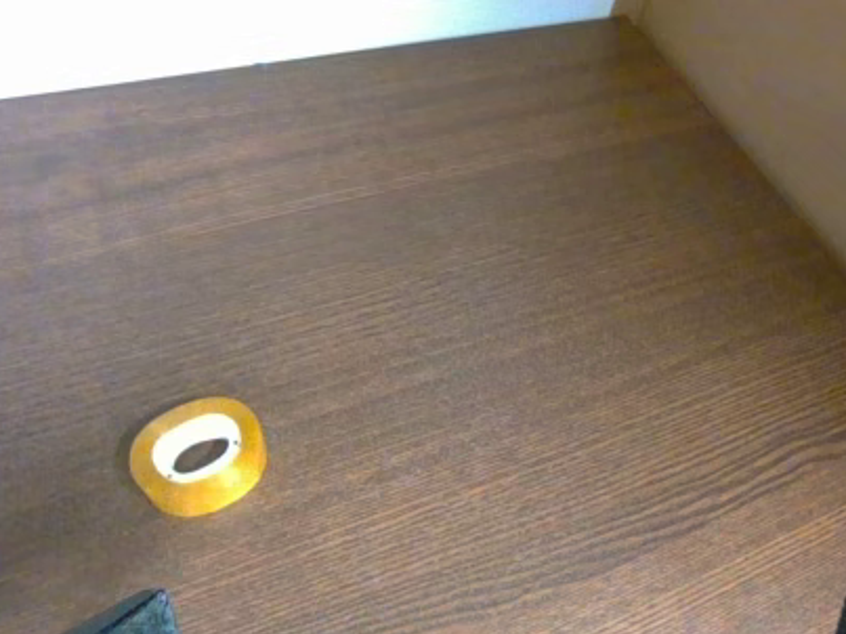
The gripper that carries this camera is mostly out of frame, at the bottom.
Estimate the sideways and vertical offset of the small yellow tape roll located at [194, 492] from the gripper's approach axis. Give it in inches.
5.8 in to the left and 4.2 in down.
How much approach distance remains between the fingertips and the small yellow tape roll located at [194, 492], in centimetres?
18.8 cm.
